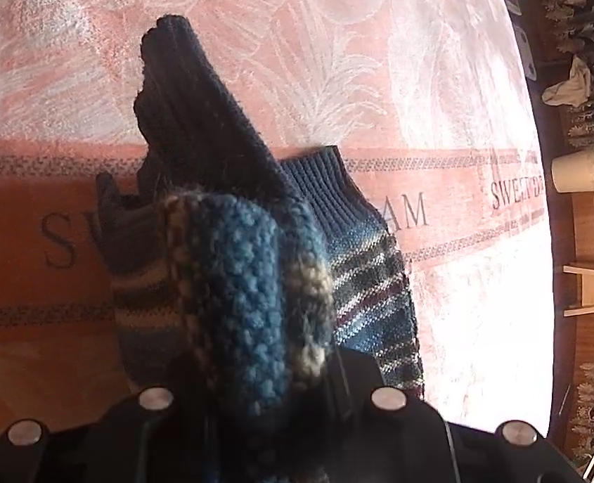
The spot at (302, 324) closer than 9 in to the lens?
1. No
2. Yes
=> 2
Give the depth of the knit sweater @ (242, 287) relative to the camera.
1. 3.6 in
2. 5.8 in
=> 1
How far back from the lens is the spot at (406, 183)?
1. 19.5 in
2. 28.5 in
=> 1
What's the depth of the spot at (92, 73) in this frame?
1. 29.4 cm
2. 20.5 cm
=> 1
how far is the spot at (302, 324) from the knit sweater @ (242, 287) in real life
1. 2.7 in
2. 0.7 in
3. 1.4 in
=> 2
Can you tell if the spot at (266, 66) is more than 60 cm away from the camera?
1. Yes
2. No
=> 2
